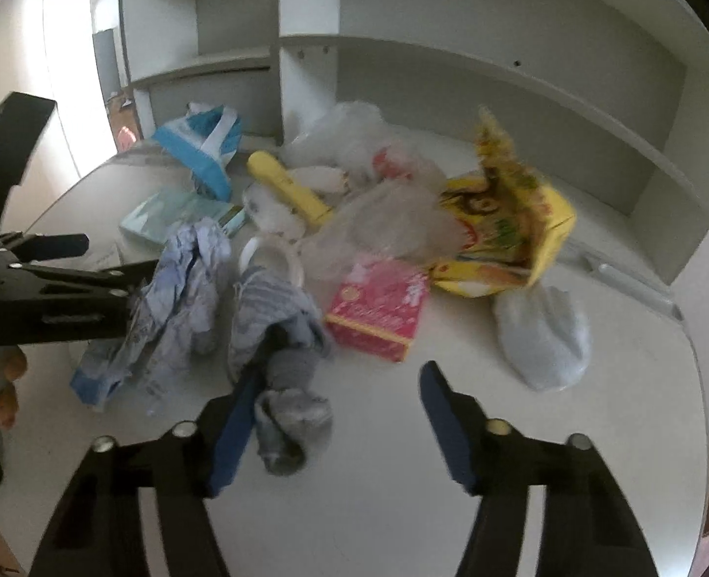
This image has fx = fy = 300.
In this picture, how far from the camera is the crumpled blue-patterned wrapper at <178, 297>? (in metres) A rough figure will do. ~0.13 m
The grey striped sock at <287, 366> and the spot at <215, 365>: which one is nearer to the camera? the grey striped sock at <287, 366>
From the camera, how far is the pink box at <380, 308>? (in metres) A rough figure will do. ~0.13 m
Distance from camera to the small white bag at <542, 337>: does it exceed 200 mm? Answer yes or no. no
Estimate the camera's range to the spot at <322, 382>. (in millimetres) ~123 mm
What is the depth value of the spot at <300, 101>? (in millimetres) ~260 mm
